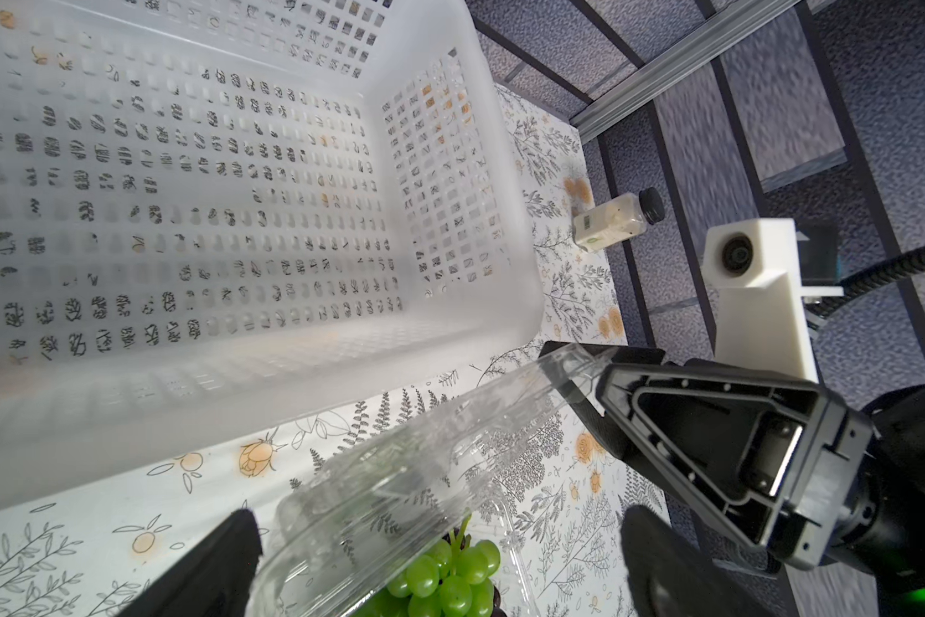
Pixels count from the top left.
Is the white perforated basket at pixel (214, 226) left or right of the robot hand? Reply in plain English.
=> From the hand's current position, the white perforated basket at pixel (214, 226) is to the left.
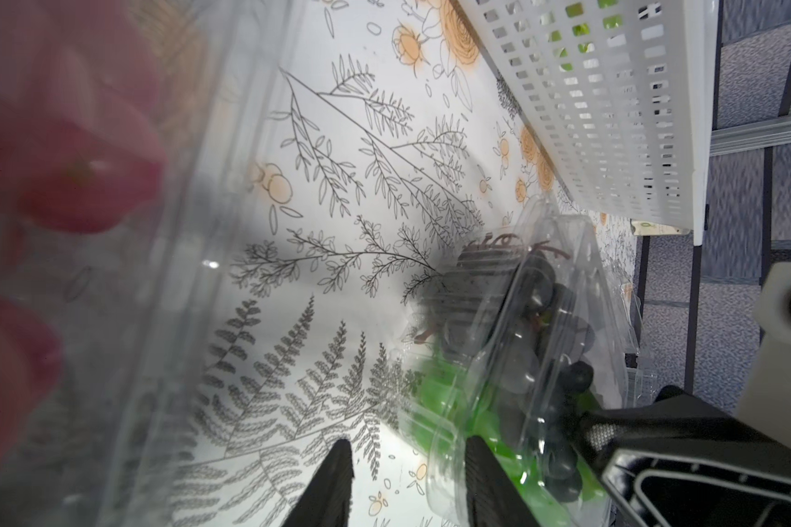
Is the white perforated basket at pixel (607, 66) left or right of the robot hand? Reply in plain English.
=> From the hand's current position, the white perforated basket at pixel (607, 66) is to the right.
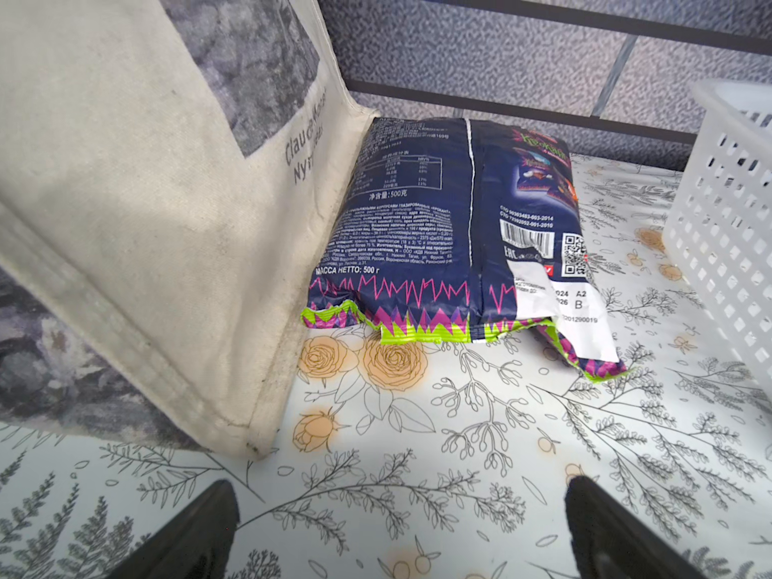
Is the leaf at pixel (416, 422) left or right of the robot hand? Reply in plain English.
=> From the hand's current position, the leaf at pixel (416, 422) is to the right.
